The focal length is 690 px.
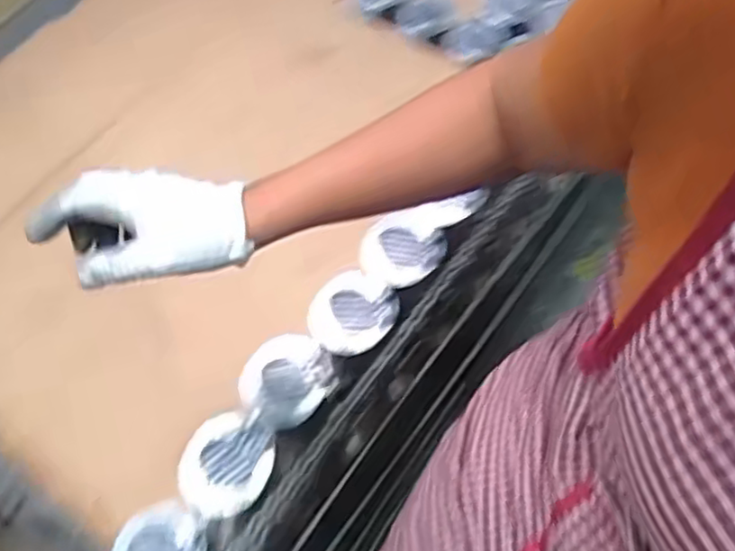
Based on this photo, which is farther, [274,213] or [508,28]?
[508,28]

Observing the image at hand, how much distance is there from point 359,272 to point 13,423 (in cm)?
48.1

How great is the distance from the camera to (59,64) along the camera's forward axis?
1.297 m

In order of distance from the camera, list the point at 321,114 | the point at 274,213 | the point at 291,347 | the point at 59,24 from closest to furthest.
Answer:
the point at 274,213 < the point at 291,347 < the point at 321,114 < the point at 59,24

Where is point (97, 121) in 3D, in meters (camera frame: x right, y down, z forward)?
(-0.540, -0.308, 1.380)

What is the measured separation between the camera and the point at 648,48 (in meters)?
0.242

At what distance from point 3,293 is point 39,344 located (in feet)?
0.257

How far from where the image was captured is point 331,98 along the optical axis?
3.341 ft

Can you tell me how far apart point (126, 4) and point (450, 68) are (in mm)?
657

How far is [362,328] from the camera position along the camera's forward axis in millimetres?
746

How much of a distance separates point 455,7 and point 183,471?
832 millimetres

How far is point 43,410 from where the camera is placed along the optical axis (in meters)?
0.881

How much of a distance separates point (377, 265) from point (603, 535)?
0.431 meters

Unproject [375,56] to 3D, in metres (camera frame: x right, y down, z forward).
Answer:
(0.012, -0.337, 1.058)

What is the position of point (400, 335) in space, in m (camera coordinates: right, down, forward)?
(0.037, 0.067, 0.767)

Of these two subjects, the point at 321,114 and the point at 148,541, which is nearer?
the point at 148,541

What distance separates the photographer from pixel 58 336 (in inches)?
35.57

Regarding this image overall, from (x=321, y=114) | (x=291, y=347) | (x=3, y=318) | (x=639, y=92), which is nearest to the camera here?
(x=639, y=92)

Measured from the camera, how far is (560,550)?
15.52 inches

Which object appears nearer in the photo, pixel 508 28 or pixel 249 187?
pixel 249 187

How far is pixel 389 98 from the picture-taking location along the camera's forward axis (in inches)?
41.70

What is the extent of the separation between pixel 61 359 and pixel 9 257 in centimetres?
14.9

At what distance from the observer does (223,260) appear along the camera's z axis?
1.534 feet
